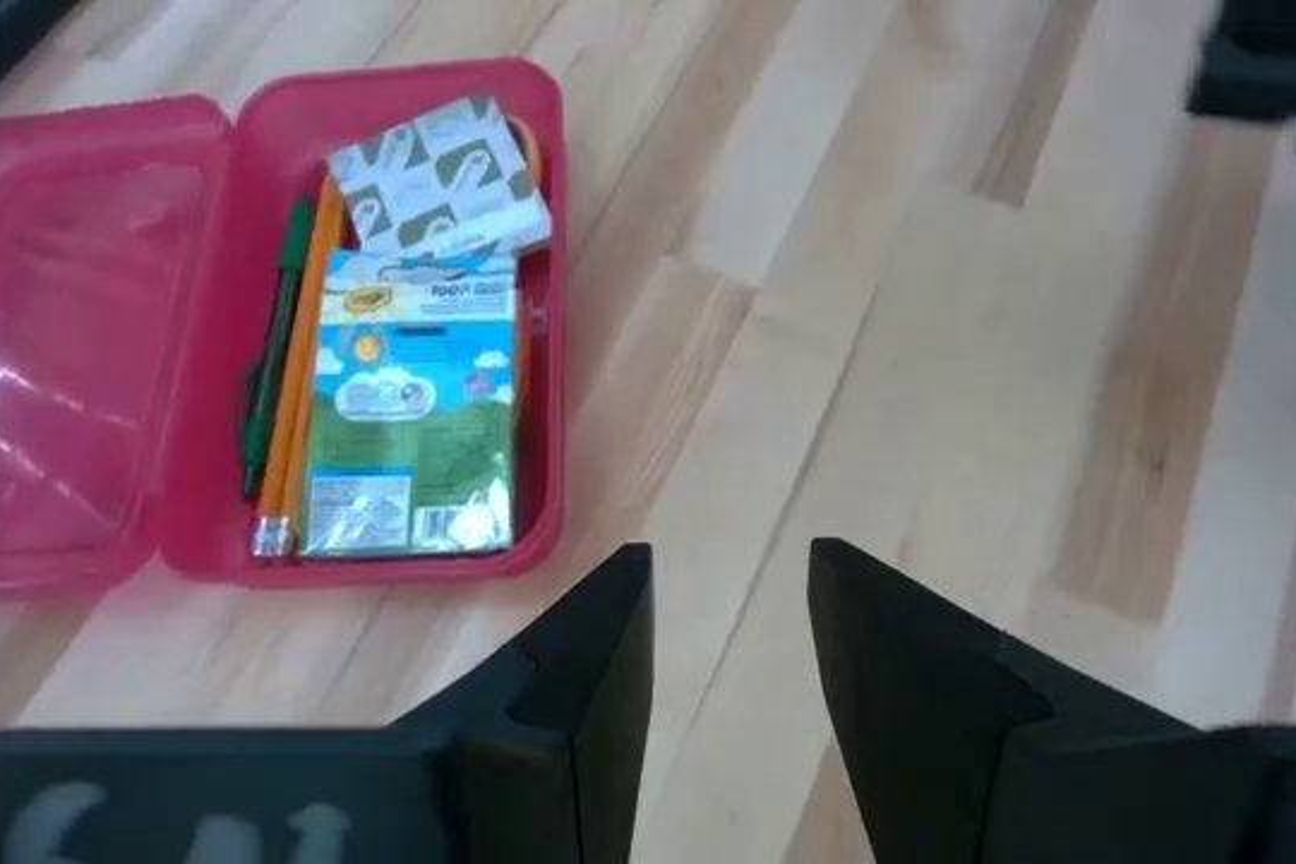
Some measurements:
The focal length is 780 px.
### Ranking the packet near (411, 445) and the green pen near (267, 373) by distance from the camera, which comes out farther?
green pen

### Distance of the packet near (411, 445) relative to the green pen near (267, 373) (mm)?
86

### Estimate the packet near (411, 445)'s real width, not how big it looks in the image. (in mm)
69

